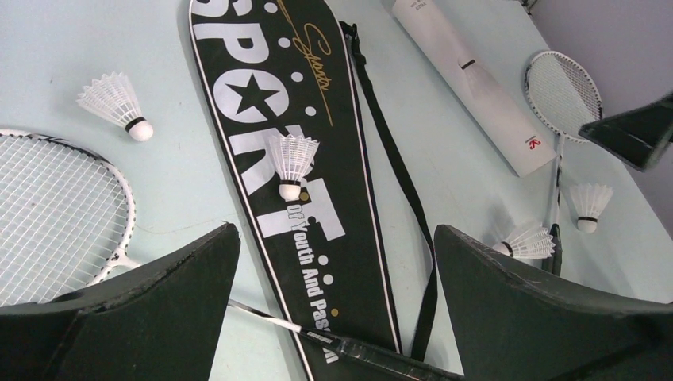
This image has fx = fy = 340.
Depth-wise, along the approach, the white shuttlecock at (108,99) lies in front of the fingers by 250 mm.
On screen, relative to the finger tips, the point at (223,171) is higher.
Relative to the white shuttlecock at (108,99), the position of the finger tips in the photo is lower.
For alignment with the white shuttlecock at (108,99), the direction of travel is left.
